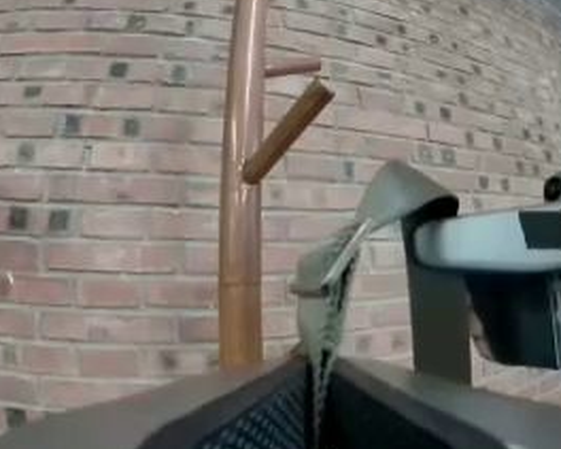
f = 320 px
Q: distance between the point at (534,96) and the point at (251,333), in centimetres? Just about 118.2 cm.
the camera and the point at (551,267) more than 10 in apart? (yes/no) No
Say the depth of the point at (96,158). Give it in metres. It's about 0.529 m away.
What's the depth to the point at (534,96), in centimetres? Depth: 83.5 cm.
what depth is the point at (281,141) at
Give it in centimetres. Roughly 21.3 cm from the viewpoint.
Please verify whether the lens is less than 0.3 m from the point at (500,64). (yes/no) No
